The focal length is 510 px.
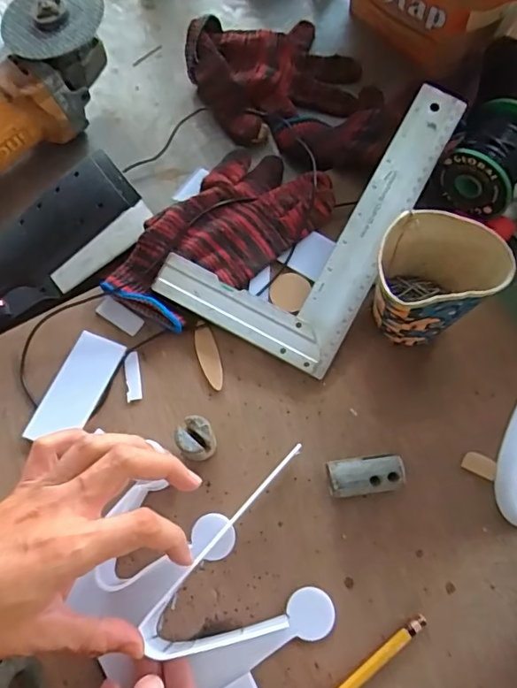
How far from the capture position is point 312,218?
42.6 cm

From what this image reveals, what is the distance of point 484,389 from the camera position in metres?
0.388

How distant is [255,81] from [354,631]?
18.70 inches

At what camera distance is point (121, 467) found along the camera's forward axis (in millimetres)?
297

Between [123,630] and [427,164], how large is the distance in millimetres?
396

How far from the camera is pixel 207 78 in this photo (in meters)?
0.484

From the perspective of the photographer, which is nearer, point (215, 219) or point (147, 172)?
point (215, 219)

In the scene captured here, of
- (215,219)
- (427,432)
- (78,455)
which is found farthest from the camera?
(215,219)

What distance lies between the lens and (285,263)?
423mm

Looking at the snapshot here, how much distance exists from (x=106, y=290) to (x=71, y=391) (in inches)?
3.30

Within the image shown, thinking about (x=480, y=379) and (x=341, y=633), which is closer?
(x=341, y=633)

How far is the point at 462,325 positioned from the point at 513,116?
0.180m

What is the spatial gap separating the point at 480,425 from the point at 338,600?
16.0 centimetres

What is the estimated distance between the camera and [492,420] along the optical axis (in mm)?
378

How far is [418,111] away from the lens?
1.374 feet

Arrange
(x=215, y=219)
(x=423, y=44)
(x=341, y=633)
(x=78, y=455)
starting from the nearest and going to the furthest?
(x=78, y=455) < (x=341, y=633) < (x=215, y=219) < (x=423, y=44)

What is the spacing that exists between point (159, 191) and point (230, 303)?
153 millimetres

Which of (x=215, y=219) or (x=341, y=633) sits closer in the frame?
(x=341, y=633)

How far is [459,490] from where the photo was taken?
0.365 metres

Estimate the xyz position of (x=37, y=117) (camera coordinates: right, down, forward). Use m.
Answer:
(-0.191, -0.196, 0.441)

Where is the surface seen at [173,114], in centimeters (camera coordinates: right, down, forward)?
(-8.3, -22.3, 49.8)

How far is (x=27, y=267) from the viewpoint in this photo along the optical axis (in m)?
0.388

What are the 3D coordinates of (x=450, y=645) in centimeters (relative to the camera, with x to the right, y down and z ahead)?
(12.6, 19.8, 33.6)
